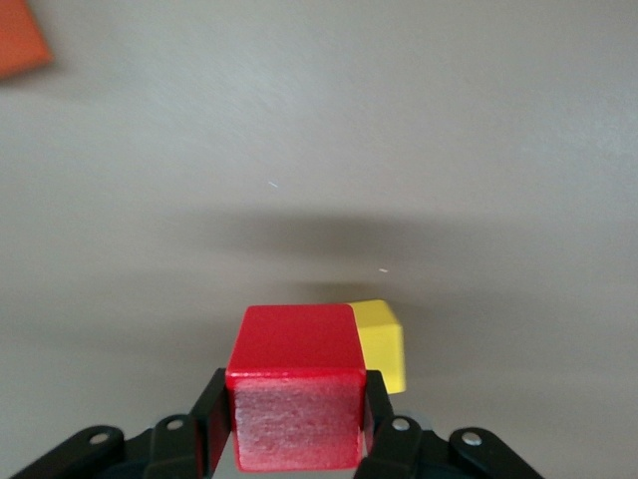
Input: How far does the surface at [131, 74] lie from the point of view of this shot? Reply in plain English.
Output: In this image, the depth of the surface at [131, 74] is roughly 24.6 cm.
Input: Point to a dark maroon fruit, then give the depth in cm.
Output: I can't tell, because I don't see any dark maroon fruit.
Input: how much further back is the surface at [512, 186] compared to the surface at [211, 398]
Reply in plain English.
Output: Subtracting the depth of the surface at [211, 398] from that of the surface at [512, 186] gives 14.5 cm.
